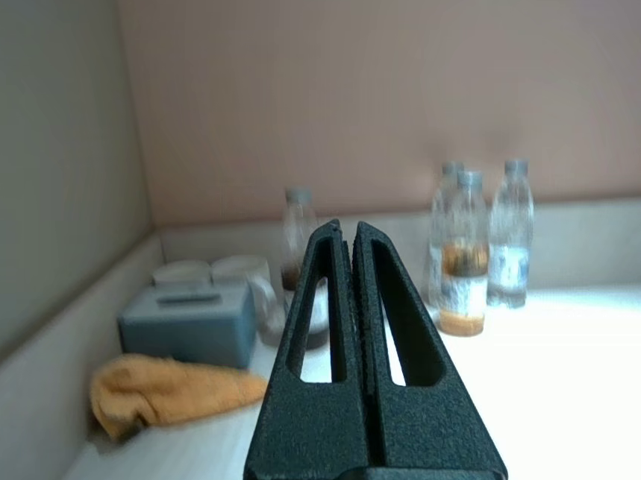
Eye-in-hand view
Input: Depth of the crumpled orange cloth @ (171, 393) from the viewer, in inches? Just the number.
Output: 21.5
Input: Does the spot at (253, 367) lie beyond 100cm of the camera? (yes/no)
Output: No
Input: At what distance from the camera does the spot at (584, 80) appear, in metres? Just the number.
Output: 0.750
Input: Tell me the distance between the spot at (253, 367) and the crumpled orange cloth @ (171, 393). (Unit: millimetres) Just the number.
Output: 130
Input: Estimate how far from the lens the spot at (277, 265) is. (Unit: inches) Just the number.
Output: 31.6
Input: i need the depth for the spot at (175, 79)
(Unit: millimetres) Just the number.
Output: 727
